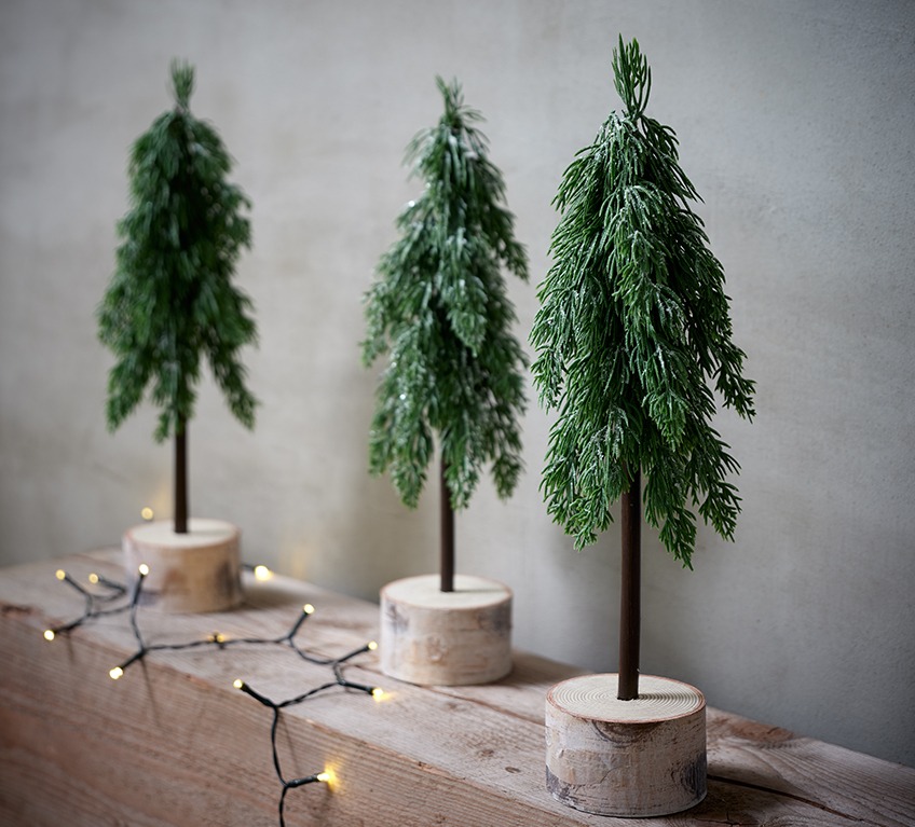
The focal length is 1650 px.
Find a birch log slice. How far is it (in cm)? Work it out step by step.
Position in the image: (626, 746)
Edge pixels: (546, 735), (705, 757)
Size in the image = √((705 - 546)² + (757 - 735)²) = 161 px
Physical size ≈ 8.4 cm
Distance from the camera = focal length × physical size / size in the image = 1650 × 8.4 / 161 = 86.1 cm
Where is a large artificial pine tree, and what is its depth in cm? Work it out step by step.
Position in the image: (633, 350)
Edge pixels: (623, 43), (633, 695)
Size in the image = √((633 - 623)² + (695 - 43)²) = 652 px
Physical size ≈ 34.1 cm
Distance from the camera = focal length × physical size / size in the image = 1650 × 34.1 / 652 = 86.3 cm
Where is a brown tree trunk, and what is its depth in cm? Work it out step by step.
Position in the image: (630, 590)
Edge pixels: (626, 700), (637, 469)
Size in the image = √((637 - 626)² + (700 - 469)²) = 231 px
Physical size ≈ 12.5 cm
Distance from the camera = focal length × physical size / size in the image = 1650 × 12.5 / 231 = 89.3 cm
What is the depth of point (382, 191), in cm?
119.9
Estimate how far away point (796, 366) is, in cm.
98.2
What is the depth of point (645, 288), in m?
0.837
